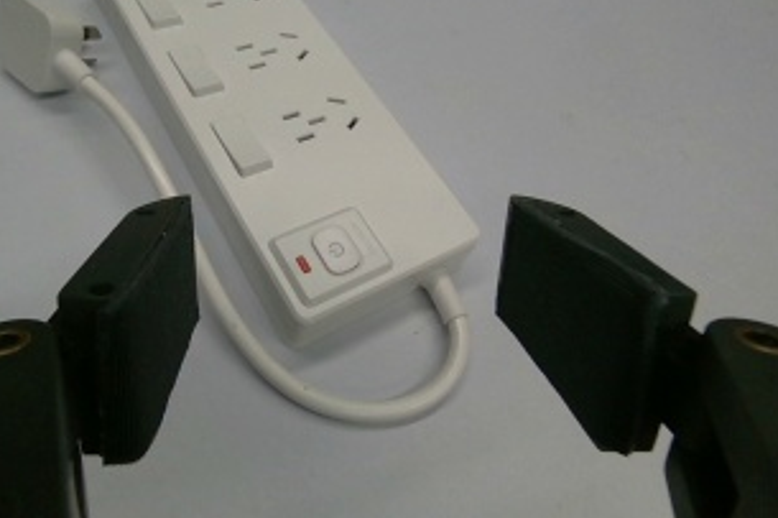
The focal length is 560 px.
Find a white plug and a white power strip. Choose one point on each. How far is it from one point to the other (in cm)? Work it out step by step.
White plug: pixel (42, 34), depth ~ 22.4 cm
White power strip: pixel (345, 223), depth ~ 20.7 cm
Gap in the image plane ~ 14.5 cm
Depth gap = 22.4 - 20.7 = 1.7 cm
Straight-line distance = sqrt(gap in the image plane**2 + depth gap**2) = sqrt(14.5**2 + 1.7**2) = 14.6 cm
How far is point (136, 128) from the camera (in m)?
0.215
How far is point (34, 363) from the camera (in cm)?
6.8
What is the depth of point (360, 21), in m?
0.310
